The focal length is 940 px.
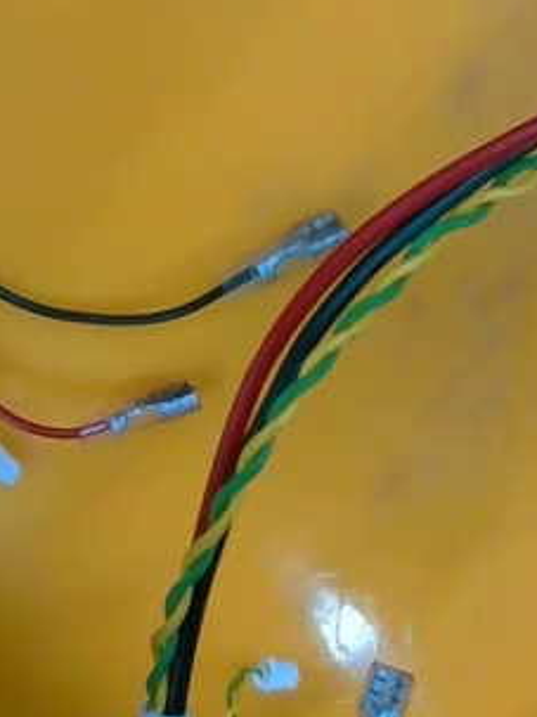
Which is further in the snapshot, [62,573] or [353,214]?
[62,573]

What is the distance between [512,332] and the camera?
0.565 feet

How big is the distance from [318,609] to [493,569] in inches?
1.41

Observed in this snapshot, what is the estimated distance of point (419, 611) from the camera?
0.638 ft

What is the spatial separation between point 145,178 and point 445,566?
98mm

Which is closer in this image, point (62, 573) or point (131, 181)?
point (131, 181)

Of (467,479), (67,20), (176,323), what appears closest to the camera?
(67,20)

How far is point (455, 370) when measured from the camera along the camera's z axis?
17.4 cm

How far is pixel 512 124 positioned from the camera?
0.515ft

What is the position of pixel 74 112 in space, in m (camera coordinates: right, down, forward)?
(-0.031, -0.039, 0.147)

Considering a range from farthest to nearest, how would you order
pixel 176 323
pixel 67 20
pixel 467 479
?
1. pixel 467 479
2. pixel 176 323
3. pixel 67 20

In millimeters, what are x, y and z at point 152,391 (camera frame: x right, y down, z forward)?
(-21, 6, 167)

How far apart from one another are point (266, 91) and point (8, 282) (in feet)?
0.175

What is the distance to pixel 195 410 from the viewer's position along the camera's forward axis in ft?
0.537

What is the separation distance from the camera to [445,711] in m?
0.206

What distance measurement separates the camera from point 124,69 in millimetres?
145

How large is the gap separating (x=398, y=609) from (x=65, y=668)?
69mm

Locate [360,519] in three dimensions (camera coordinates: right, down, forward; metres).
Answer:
(0.018, 0.031, 0.184)

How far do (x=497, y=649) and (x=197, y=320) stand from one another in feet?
0.321

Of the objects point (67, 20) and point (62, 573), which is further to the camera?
point (62, 573)

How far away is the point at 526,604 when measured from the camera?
7.76 inches

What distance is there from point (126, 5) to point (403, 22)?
4.3 centimetres

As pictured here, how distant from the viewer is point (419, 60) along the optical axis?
15.1cm
